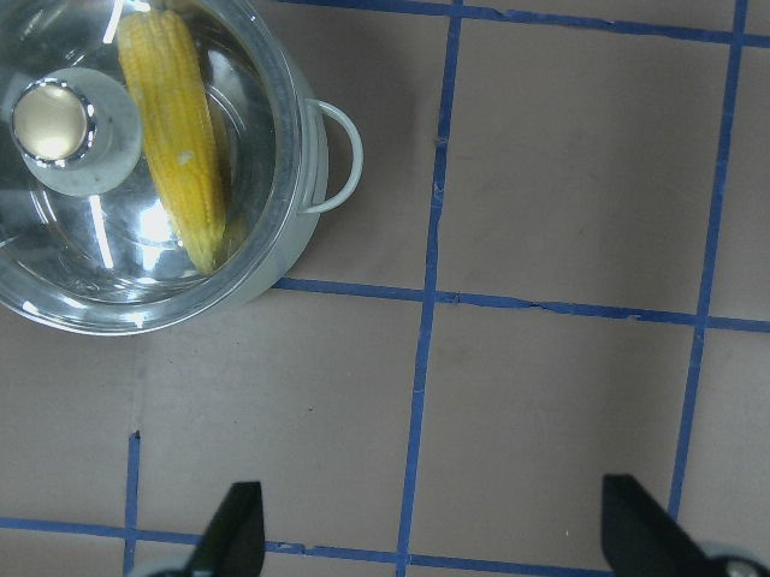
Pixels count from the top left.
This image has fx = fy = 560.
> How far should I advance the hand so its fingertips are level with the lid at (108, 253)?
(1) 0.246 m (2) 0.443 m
(1)
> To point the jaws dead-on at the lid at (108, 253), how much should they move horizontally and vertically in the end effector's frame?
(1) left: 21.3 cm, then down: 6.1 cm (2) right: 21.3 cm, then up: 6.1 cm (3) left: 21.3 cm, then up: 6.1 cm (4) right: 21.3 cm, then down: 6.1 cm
(3)
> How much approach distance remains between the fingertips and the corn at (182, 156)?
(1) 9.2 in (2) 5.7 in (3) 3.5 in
(1)
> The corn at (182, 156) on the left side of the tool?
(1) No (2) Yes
(2)
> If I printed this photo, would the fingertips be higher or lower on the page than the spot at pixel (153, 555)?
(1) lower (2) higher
(2)
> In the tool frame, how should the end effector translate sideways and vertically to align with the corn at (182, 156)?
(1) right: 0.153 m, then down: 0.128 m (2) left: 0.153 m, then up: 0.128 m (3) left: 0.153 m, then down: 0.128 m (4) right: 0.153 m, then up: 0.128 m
(2)
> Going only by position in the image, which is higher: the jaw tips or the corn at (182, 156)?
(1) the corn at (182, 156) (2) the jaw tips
(1)
